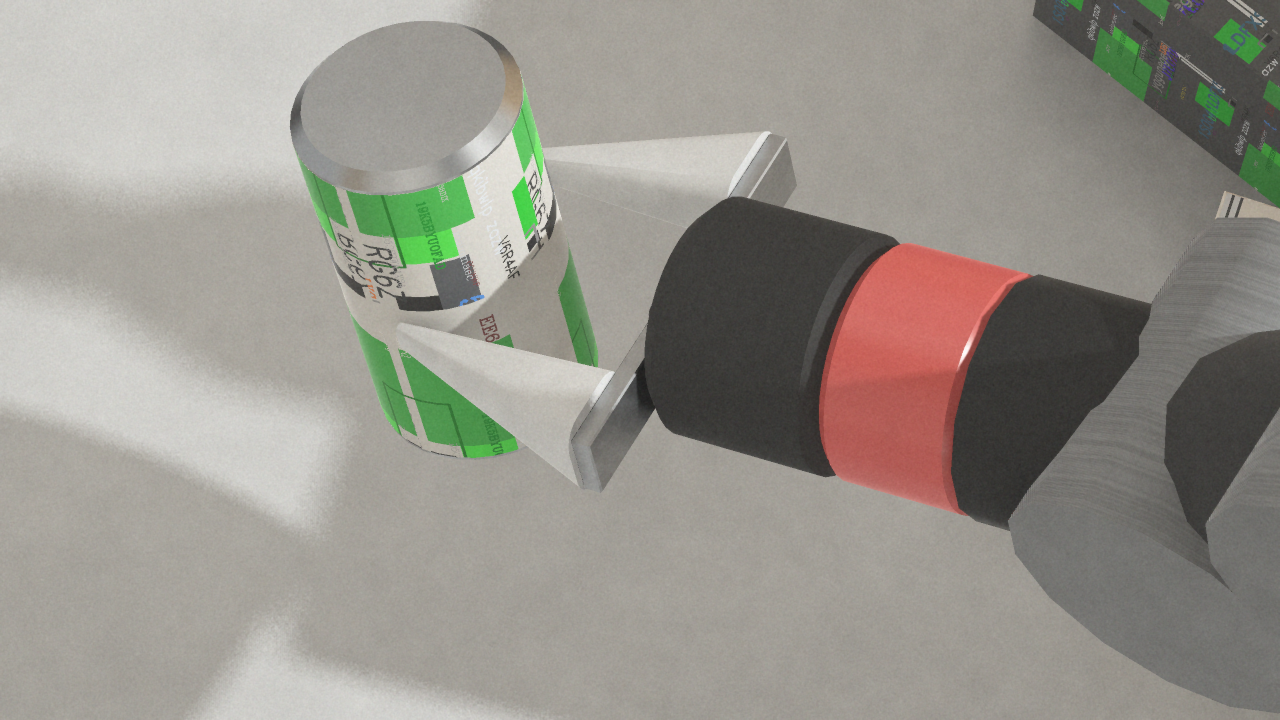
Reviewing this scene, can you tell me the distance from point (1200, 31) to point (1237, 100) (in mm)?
32

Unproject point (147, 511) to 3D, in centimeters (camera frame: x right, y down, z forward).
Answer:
(-16.4, 5.1, 154.0)

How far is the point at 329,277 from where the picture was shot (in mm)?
1573

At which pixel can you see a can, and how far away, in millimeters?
(438, 217), 1264 millimeters

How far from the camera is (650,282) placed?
1573 mm

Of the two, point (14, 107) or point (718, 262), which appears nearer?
point (718, 262)

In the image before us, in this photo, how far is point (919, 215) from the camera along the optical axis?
1.584 meters

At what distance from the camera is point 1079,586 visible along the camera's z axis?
3.990 feet

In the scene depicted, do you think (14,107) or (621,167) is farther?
(14,107)

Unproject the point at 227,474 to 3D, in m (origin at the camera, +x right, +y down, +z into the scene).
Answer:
(-0.138, 0.038, 1.545)

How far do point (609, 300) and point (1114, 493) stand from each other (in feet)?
1.396

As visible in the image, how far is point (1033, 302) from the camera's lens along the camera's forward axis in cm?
122.1

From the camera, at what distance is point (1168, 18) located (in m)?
1.538

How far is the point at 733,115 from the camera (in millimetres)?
1598

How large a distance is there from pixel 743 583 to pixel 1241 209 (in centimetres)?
23.0

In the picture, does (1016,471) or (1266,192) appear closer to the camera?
(1016,471)

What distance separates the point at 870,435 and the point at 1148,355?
0.081 meters

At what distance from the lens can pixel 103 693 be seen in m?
1.516
